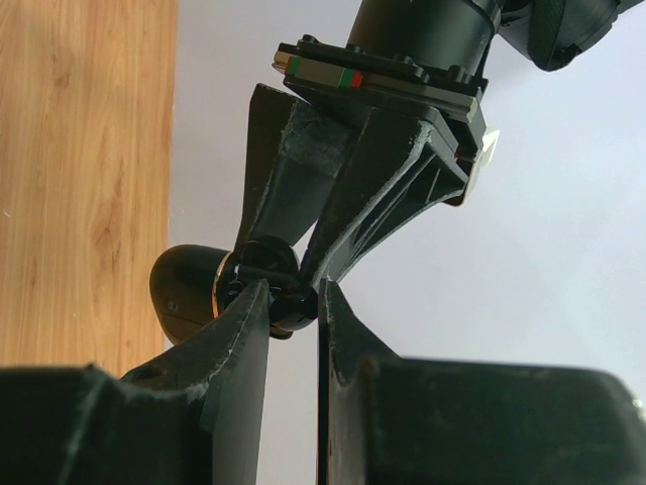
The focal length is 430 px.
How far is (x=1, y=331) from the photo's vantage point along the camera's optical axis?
328 millimetres

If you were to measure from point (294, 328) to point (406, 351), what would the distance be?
0.46 m

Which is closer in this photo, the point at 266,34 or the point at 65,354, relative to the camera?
the point at 65,354

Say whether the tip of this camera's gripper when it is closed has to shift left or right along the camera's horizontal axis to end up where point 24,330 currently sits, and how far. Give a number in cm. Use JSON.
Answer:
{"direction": "left", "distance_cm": 23.9}

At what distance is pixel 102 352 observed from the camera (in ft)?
1.52

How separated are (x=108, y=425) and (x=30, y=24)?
44.3 centimetres

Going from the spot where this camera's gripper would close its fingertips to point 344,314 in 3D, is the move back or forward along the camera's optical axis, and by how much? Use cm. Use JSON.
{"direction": "back", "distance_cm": 4.0}

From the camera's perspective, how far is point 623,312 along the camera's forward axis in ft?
1.88

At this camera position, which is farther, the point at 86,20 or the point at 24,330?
the point at 86,20

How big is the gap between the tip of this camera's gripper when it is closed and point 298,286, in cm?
0.5

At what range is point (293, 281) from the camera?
0.15 meters

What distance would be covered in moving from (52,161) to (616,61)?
69.9cm

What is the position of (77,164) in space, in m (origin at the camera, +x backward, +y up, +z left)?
(-0.419, 0.078, 0.246)

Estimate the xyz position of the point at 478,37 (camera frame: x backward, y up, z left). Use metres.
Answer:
(-0.175, 0.082, -0.062)

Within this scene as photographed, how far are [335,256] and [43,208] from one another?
33.7cm

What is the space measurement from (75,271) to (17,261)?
0.07m

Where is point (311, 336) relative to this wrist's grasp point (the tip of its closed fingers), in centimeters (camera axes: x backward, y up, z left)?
(-45.0, -11.3, 0.4)

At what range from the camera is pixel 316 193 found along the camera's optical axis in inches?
7.07

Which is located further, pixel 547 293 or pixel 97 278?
pixel 547 293

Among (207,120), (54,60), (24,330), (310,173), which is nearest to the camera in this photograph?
(310,173)

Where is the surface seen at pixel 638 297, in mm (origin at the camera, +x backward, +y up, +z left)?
(-574, -71, -407)

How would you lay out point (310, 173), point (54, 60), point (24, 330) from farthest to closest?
point (54, 60)
point (24, 330)
point (310, 173)

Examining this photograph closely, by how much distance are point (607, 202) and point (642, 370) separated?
218 mm

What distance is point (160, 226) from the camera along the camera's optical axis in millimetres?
605

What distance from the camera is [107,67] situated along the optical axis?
0.47m

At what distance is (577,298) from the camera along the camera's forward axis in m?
0.58

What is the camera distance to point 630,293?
0.57 m
